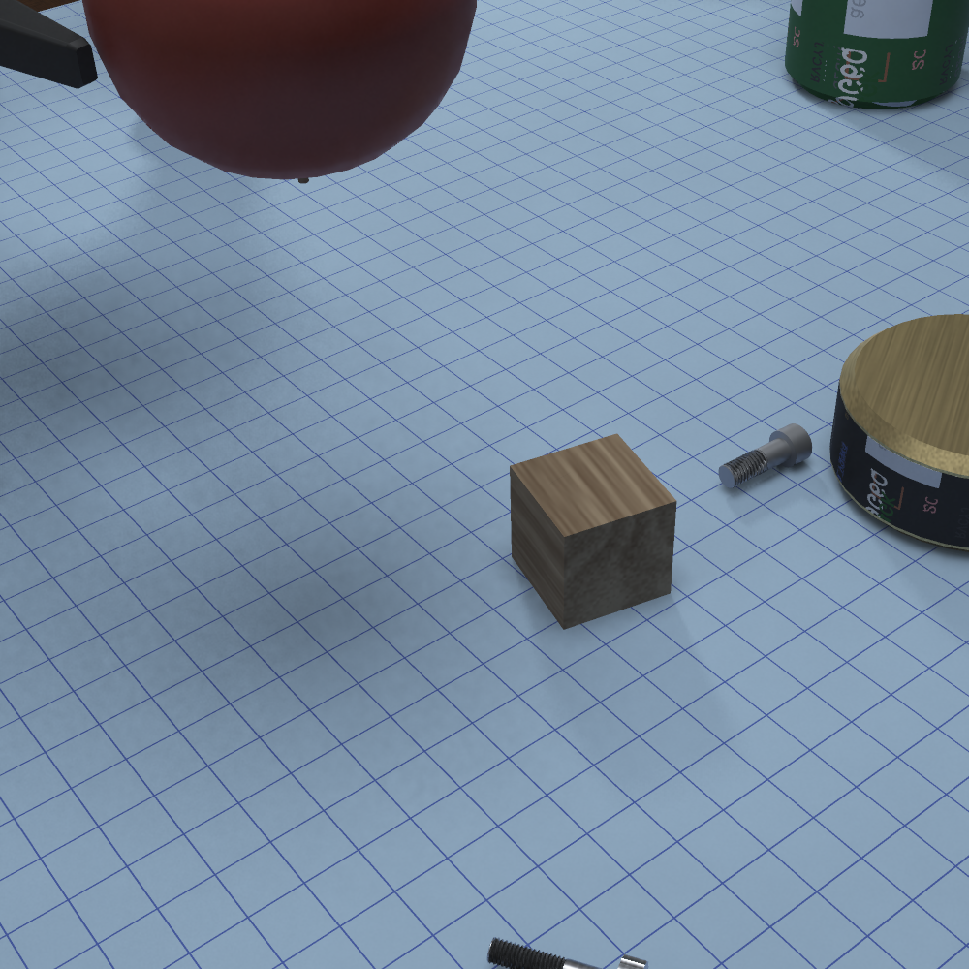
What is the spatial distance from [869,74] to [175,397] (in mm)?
349

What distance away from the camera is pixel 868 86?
675 mm

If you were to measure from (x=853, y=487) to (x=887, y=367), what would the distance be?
39 mm

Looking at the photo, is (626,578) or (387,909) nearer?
(387,909)

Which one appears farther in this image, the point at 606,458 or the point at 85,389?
the point at 85,389

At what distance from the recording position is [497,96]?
70.9cm

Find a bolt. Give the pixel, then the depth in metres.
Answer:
(768, 455), 0.475 metres

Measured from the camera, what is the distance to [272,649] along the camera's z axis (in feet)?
1.401

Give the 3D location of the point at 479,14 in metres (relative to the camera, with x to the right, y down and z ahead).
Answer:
(-0.003, -0.245, 0.788)

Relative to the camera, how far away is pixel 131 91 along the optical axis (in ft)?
1.011

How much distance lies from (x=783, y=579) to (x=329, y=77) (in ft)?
0.716

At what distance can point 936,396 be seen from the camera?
17.85 inches

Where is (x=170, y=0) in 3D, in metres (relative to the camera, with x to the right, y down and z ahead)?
(-0.060, -0.092, 0.288)

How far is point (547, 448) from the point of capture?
1.629 ft

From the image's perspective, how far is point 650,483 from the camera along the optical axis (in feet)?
1.396

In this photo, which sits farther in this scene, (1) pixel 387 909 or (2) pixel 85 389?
(2) pixel 85 389

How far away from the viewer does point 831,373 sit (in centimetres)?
52.5

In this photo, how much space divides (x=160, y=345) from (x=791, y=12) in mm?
339
